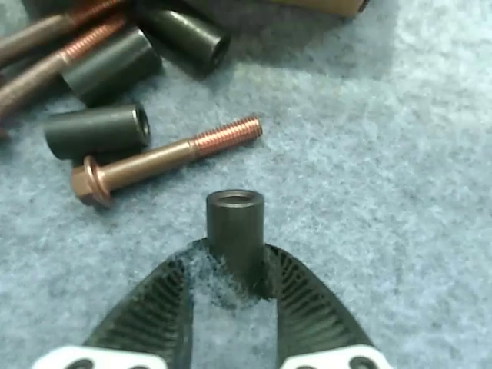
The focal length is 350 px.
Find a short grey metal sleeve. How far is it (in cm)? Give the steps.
Pixel: (125, 59)
Edges: (75, 94), (150, 44)
Size in pixels = √((150 - 75)² + (94 - 44)²) = 90 px
Actual size ≈ 3.4 cm
Depth = focal length × actual size / size in pixels = 350 × 3.4 / 90 = 13.2 cm
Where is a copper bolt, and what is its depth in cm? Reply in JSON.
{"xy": [94, 181], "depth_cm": 12.7}
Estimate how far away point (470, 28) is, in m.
0.154
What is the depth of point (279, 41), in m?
0.148
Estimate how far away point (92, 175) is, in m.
0.127
